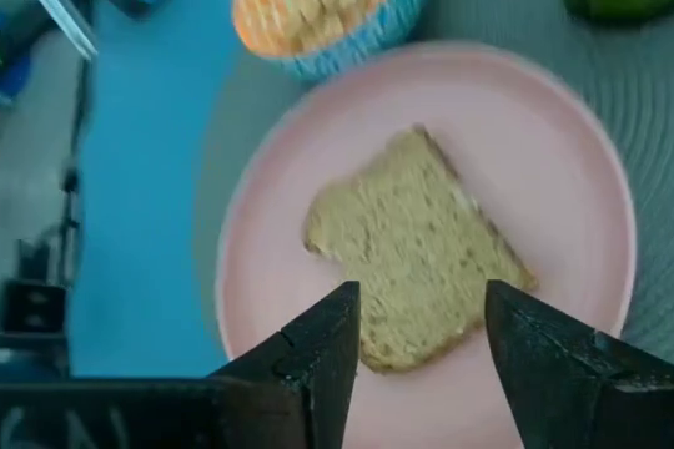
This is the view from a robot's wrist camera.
fingertip-to-pink plate seen at 521,136 displacement - right by 0.05 metres, up by 0.03 metres, forward by 0.09 metres
the toast slice seen at 396,222 distance from fingertips - 0.09 metres
